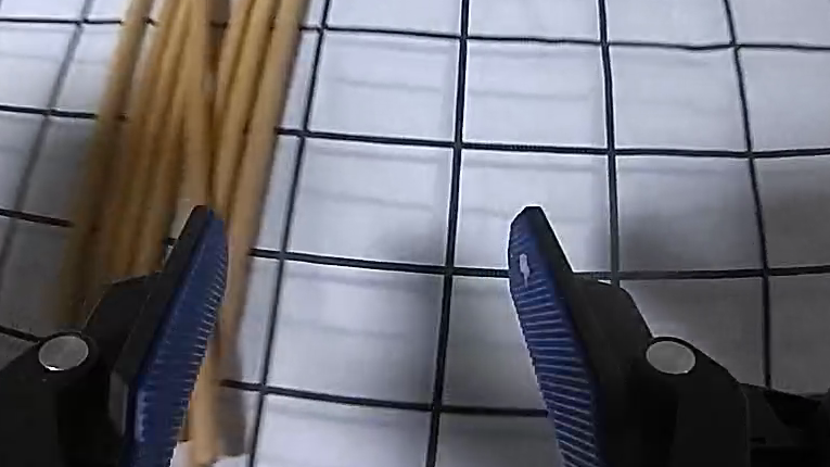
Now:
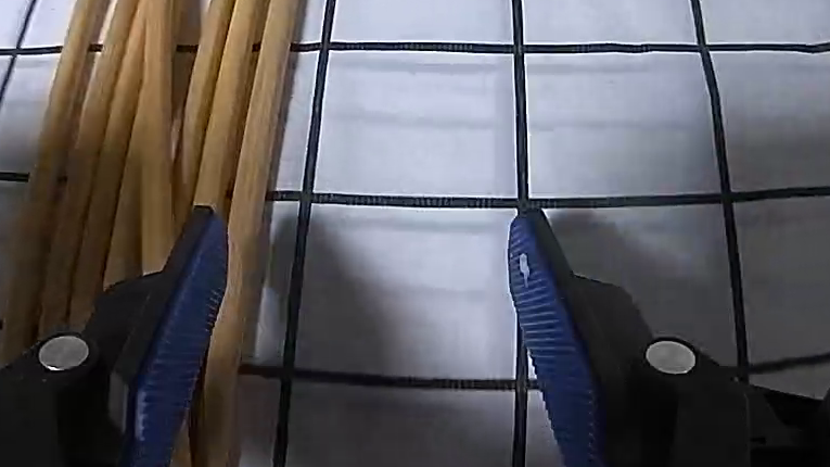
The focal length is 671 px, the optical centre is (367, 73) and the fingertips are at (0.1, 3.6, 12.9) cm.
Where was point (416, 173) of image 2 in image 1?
[386, 128]
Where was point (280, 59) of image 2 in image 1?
[290, 37]
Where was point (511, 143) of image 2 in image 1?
[454, 110]
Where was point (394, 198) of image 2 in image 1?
[367, 145]
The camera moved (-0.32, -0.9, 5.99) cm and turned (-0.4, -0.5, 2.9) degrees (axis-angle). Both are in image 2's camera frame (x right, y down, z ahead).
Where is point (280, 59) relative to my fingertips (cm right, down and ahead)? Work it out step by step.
In image 1: (290, 37)
Lens distortion: small
Without the rotation = (290, 37) rotated by (0.4, 0.5, -2.9) degrees = (294, 36)
Disparity in y = 36 - 59 = -23 px
Pixels from centre = 36 - 73 = -37 px
Depth = (focal length * move down - pixels from centre * move ahead) / disparity = (671 * (-0.9) - (-37) * 5.99) / (-23) = (-603.9 - (-221.63)) / (-23) = -382.27 / (-23) = 16.6 cm
Right of the camera = (x - centre x) * depth / focal length = (280 - 367) * 16.6 / 671 = -2.2 cm
Down from the camera = (y - centre y) * depth / focal length = (59 - 73) * 16.6 / 671 = -0.3 cm
From the fingertips = (right, down, depth) - fingertips = (-2.2, -0.3, 16.6) - (0.1, 3.6, 12.9) = (-2.3, -3.9, 3.7) cm
Would the fingertips close on that exact spot? no
